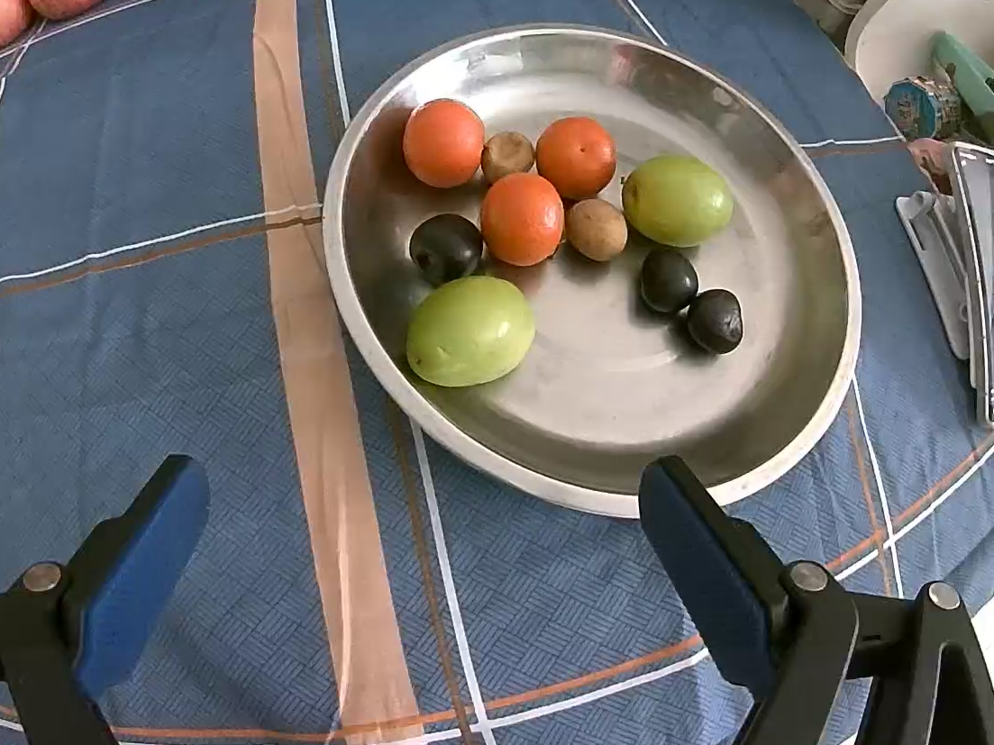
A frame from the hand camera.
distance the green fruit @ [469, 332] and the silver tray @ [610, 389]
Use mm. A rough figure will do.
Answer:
About 68 millimetres.
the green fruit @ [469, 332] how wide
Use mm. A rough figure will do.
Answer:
About 44 millimetres.
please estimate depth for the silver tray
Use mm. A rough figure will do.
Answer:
About 205 millimetres.
